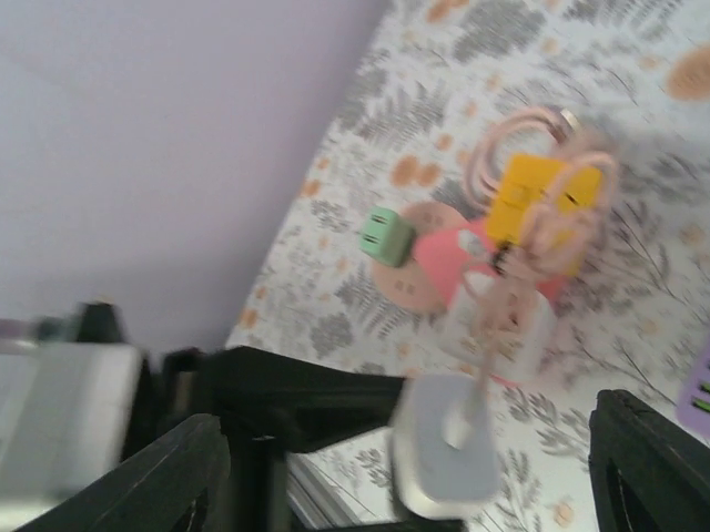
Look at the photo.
**Question:** delta depth pixel (418, 273) vs pixel (48, 491) in centimetres?
**Answer:** The difference in camera distance, pixel (418, 273) minus pixel (48, 491), is 32 centimetres.

**Question:** Estimate the distance from the camera to pixel (60, 420). (Unit: centimetres)
**Answer:** From the look of it, pixel (60, 420) is 10 centimetres from the camera.

**Question:** Given pixel (506, 444) and pixel (544, 309), return the one closer to the camera.
**Answer:** Between pixel (544, 309) and pixel (506, 444), the nearer to the camera turns out to be pixel (544, 309).

**Question:** Estimate the camera's range to pixel (387, 423). (Unit: centimetres)
**Answer:** Pixel (387, 423) is at a depth of 19 centimetres.

**Question:** If I'm looking through this camera, how far away is pixel (300, 382) in centimetres?
**Answer:** From where the picture was taken, pixel (300, 382) is about 17 centimetres away.

**Question:** distance between pixel (418, 273) and pixel (506, 444) in centimetres?
**Answer:** In the real scene, pixel (418, 273) and pixel (506, 444) are separated by 16 centimetres, point to point.

**Question:** Between pixel (60, 420) and pixel (300, 382), what's the distance in centimetres?
**Answer:** Pixel (300, 382) lies at a distance from pixel (60, 420) of about 8 centimetres.

